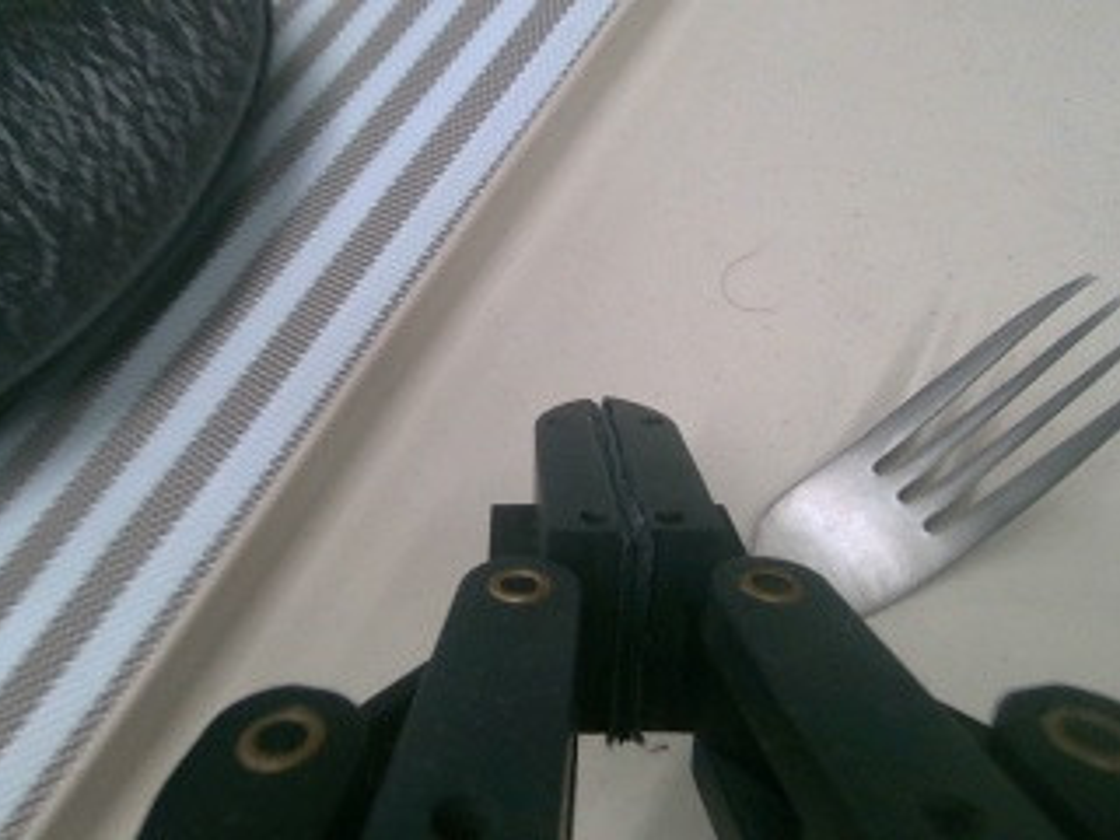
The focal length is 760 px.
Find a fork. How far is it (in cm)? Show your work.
Pixel: (880, 519)
Edge pixels: (924, 386), (1020, 510)
Size in the image = sqrt((1020 - 924)^2 + (510 - 386)^2) = 157 px
Physical size: about 2.5 cm
Distance = focal length * physical size / size in the image = 760 * 2.5 / 157 = 12.1 cm
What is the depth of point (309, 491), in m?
0.146
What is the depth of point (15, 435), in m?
0.185
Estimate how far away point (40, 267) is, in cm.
19.7
